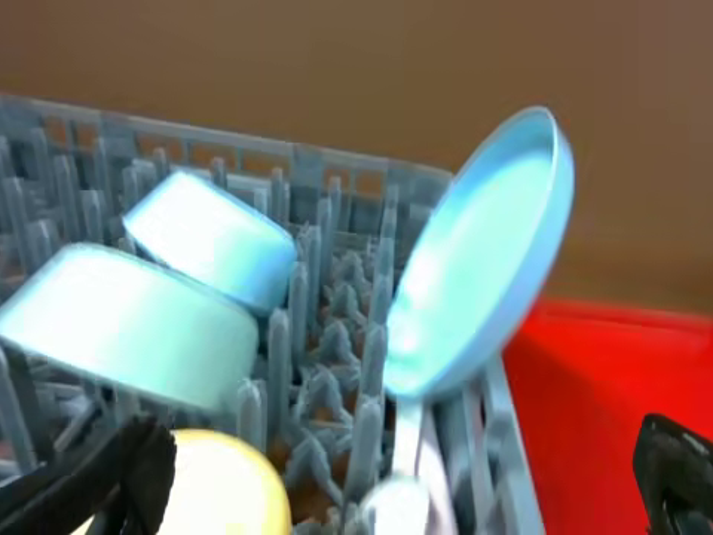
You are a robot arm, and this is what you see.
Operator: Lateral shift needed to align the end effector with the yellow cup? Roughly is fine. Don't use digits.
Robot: left by five centimetres
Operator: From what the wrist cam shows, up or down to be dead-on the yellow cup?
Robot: down
